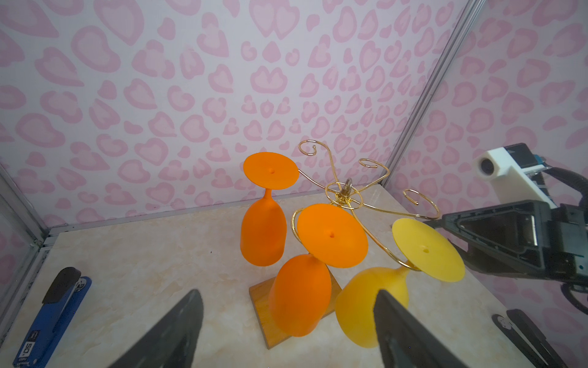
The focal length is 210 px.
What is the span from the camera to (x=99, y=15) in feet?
1.23

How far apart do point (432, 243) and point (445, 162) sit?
67.4 cm

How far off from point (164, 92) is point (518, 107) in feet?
3.02

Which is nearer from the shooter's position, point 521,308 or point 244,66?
point 244,66

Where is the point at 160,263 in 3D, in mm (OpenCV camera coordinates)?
(-317, 186, 513)

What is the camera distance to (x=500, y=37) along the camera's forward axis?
57.8 cm

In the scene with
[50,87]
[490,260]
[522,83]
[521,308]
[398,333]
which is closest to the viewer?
[398,333]

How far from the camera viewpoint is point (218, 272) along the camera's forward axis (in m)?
0.52

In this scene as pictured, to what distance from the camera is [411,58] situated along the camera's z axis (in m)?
0.66

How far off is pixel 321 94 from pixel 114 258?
2.258 ft

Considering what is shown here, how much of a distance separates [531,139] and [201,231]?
36.83 inches

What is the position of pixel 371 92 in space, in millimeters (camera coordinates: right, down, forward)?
(280, -283, 685)

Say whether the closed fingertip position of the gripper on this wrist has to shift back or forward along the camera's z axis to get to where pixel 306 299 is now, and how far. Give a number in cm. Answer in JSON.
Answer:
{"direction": "forward", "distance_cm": 15.5}

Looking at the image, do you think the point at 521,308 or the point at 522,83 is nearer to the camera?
the point at 522,83

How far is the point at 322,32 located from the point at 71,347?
821 millimetres

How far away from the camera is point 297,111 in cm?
62.9

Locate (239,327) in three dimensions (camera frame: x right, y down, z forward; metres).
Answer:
(-0.102, 0.286, 0.438)

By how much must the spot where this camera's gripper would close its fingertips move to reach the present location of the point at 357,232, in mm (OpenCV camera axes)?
(75, -1, 126)

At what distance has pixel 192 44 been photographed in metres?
0.45

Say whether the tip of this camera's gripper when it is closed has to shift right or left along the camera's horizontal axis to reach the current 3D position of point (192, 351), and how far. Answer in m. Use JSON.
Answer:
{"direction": "left", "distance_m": 0.039}

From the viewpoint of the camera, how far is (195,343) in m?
0.09

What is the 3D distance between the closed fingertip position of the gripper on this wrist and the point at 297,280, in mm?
174

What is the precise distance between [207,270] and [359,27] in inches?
28.32

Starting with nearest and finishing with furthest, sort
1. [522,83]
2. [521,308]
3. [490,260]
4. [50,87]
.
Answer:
[490,260], [50,87], [522,83], [521,308]

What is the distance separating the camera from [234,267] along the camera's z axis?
0.54 meters

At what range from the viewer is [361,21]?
0.55 metres

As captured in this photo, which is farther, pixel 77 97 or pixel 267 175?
pixel 77 97
